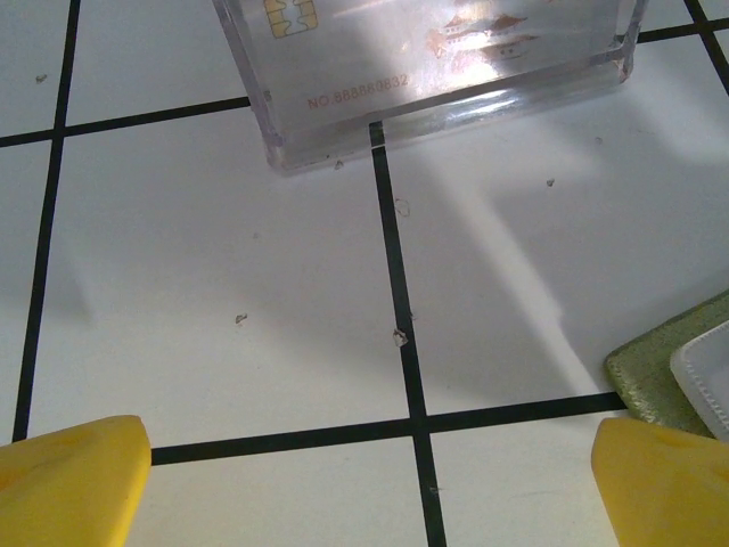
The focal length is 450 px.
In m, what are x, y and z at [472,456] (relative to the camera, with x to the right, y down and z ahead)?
(0.025, 0.041, 0.101)

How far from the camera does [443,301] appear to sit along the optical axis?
0.11 m

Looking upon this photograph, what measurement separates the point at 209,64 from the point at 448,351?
0.12 m

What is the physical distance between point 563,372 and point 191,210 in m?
0.11

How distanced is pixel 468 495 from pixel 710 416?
0.169ft

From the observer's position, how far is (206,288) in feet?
0.39

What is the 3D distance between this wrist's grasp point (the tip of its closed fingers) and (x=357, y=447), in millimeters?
12

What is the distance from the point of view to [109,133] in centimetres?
14.0

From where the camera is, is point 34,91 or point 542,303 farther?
point 34,91

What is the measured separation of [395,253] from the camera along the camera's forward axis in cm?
11.8

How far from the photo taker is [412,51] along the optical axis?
0.367 ft

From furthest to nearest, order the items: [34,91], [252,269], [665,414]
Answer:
[34,91]
[252,269]
[665,414]

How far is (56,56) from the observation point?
0.502 feet

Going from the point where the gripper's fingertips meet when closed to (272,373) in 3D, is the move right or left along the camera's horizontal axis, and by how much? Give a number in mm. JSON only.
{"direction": "left", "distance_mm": 24}

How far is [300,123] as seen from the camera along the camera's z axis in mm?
120

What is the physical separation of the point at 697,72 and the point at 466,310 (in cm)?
9.7

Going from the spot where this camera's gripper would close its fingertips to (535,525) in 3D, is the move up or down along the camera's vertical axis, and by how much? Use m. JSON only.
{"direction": "down", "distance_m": 0.019}

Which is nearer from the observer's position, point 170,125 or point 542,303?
point 542,303

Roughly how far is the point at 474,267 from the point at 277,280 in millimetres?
51

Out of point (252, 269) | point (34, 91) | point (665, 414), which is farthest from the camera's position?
point (34, 91)

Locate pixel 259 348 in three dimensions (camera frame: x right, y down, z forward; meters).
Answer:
(-0.026, 0.018, 0.114)

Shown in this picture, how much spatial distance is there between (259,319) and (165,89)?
0.278ft

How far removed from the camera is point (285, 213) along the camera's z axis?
4.92 inches

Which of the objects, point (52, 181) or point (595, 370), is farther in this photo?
point (52, 181)

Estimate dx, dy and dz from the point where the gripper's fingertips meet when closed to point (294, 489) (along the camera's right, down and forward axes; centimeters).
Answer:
(-1.7, 1.4, 0.9)

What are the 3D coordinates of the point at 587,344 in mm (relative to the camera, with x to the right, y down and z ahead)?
(53, 16, 106)

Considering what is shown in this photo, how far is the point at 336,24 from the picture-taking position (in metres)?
0.10
